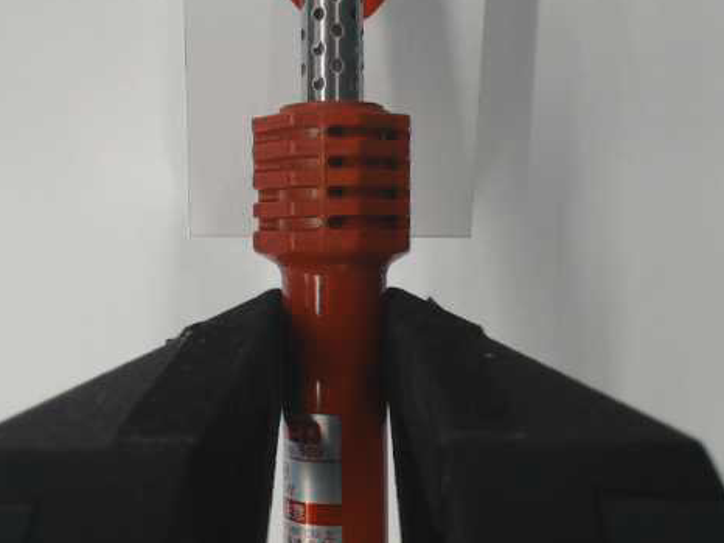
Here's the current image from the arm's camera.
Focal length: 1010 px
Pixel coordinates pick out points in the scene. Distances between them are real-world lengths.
Euclidean distance the point at (19, 204) to the point at (170, 125) ... 38mm
deeper of the point at (170, 125) and the point at (575, 391) ... The point at (170, 125)
the point at (549, 411) camera distance ... 93mm
sensor-to-point at (19, 204) distance ... 218mm
d(the point at (715, 67), the point at (549, 411)) ... 143mm
depth to the point at (525, 327) ... 225mm
